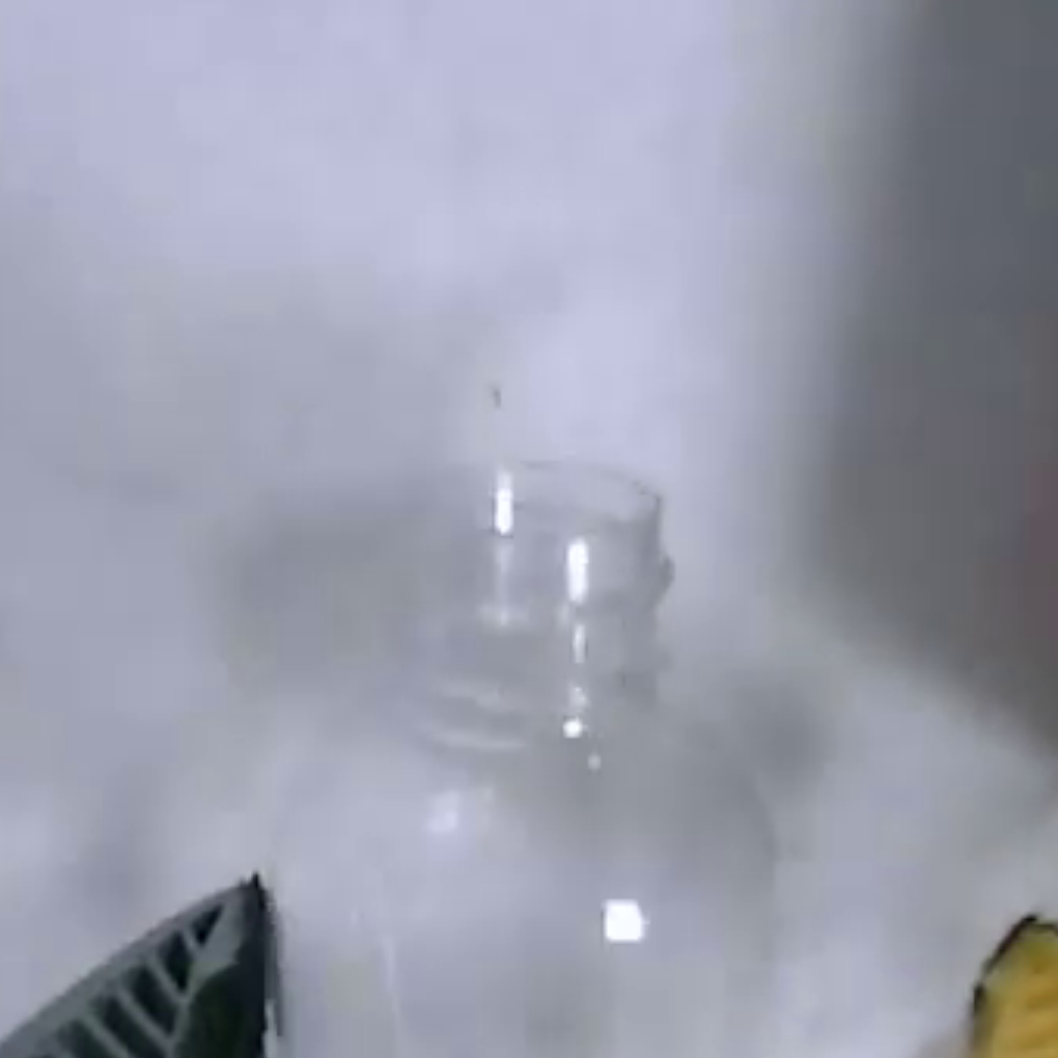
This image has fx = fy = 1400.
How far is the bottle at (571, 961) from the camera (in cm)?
13.6
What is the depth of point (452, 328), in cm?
11.2
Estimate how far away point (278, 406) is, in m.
0.12
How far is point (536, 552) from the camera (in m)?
0.12
